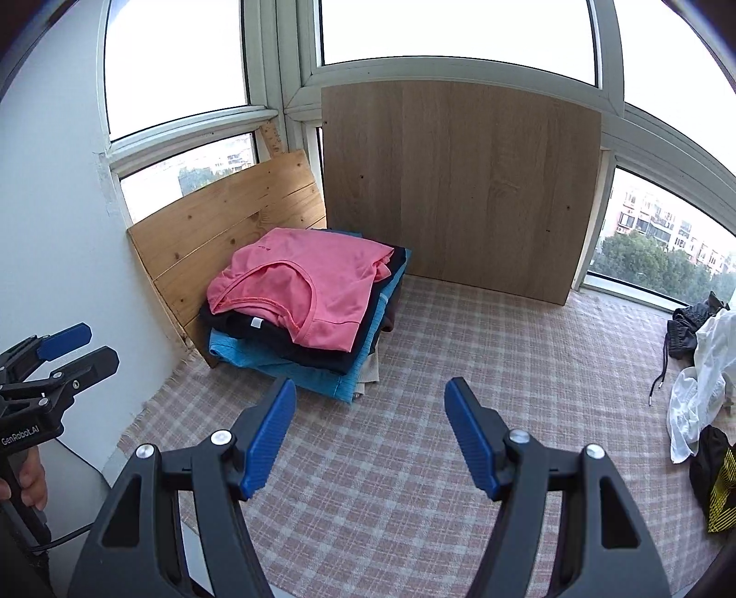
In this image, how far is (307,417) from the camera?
36.1 centimetres

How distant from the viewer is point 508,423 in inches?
12.68

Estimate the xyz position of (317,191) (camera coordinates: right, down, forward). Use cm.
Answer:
(-12.6, -30.3, 66.0)

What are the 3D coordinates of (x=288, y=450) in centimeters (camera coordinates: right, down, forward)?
(-10.2, 17.9, 32.3)

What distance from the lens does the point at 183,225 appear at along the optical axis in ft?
1.227

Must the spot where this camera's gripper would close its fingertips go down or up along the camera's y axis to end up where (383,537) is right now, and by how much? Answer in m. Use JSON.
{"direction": "down", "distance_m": 0.210}

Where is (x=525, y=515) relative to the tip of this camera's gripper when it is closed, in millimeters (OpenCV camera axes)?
(36, 12, -84)

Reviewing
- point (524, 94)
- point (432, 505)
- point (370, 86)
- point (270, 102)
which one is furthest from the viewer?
point (270, 102)

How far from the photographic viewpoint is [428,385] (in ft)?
1.278

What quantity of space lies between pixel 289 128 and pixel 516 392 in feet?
2.403

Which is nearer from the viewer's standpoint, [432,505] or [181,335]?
[432,505]

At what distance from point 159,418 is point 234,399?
0.487 ft

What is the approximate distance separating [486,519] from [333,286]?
14.06 inches

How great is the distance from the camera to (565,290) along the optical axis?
1.565 ft

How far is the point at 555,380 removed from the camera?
1.198 ft

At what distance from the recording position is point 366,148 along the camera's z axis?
487 millimetres

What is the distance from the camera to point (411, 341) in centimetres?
45.8

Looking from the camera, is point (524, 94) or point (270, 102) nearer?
point (524, 94)

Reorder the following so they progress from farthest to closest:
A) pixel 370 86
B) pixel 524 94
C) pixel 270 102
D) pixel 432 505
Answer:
pixel 270 102, pixel 370 86, pixel 524 94, pixel 432 505

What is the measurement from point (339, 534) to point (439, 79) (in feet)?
2.256

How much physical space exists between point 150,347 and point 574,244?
78.5cm

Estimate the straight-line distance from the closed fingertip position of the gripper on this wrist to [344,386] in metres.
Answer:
0.237

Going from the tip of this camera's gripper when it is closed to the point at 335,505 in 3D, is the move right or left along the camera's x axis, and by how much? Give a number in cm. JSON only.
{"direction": "left", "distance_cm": 3.8}

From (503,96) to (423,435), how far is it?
55.1 cm

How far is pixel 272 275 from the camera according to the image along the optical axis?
39.6 cm

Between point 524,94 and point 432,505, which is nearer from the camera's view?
point 432,505

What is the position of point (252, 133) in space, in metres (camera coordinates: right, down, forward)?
(-0.278, -0.432, 0.545)
